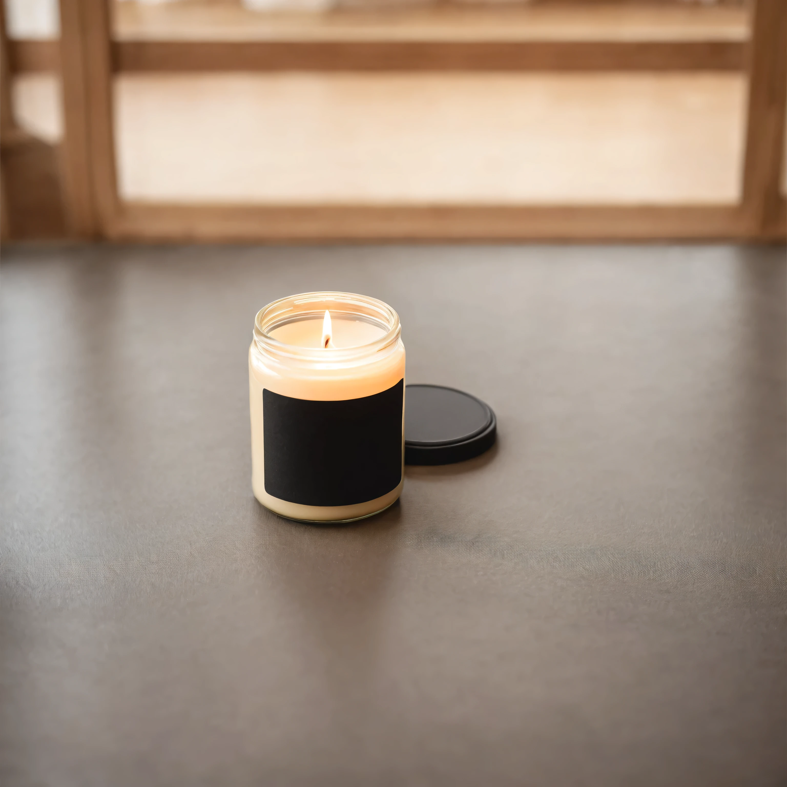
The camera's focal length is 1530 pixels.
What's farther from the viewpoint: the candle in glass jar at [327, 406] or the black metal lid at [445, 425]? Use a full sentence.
In this photo, of the candle in glass jar at [327, 406] and the black metal lid at [445, 425], the more distant one is the black metal lid.
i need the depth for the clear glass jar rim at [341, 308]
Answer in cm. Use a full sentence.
In this image, the depth of the clear glass jar rim at [341, 308] is roughly 75.4 centimetres.
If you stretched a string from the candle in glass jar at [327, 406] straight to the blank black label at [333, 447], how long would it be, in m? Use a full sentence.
The candle in glass jar at [327, 406] and the blank black label at [333, 447] are 0.020 metres apart.
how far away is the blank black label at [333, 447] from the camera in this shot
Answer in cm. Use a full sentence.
In camera coordinates, the blank black label at [333, 447] has a depth of 69.1 centimetres.
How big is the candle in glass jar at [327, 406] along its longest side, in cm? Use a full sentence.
Judging from the image, the candle in glass jar at [327, 406] is about 10.4 centimetres long.
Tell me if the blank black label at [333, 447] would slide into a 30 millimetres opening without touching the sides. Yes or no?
No
